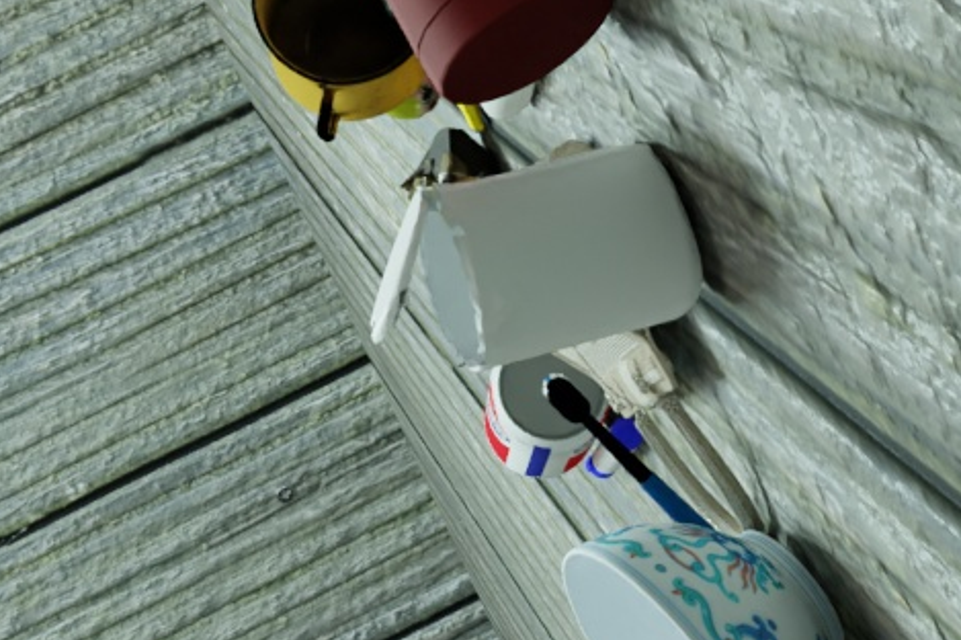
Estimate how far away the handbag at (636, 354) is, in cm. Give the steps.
Edges: (558, 143), (736, 529)
Physical size ≈ 20.6 cm
Size in pixels = √((736 − 558)² + (529 − 143)²) = 425 px
Focal length ≈ 1880 px
Distance = focal length × physical size ÷ size in pixels = 1880 × 20.6 ÷ 425 = 91.1 cm
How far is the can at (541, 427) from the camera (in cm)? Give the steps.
Edges: (484, 409), (606, 409)
Physical size ≈ 7.3 cm
Size in pixels = 606 − 484 = 122 px
Distance = focal length × physical size ÷ size in pixels = 1880 × 7.3 ÷ 122 = 112.5 cm
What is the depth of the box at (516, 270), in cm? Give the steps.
Edges: (370, 318), (700, 252)
Physical size ≈ 13.5 cm
Size in pixels = √((700 − 370)² + (318 − 252)²) = 337 px
Distance = focal length × physical size ÷ size in pixels = 1880 × 13.5 ÷ 337 = 75.3 cm
